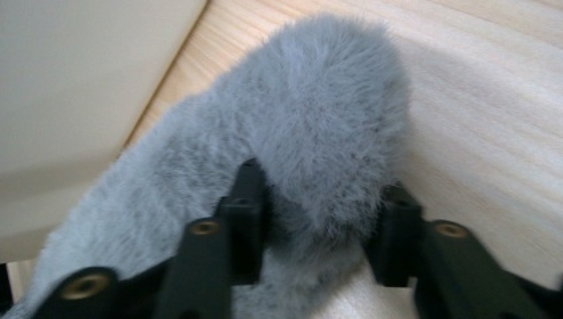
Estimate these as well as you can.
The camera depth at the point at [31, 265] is 24.8 cm.
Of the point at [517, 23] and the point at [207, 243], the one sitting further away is the point at [517, 23].
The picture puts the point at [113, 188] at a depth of 10.4 cm.
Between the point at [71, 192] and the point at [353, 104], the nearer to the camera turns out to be the point at [353, 104].
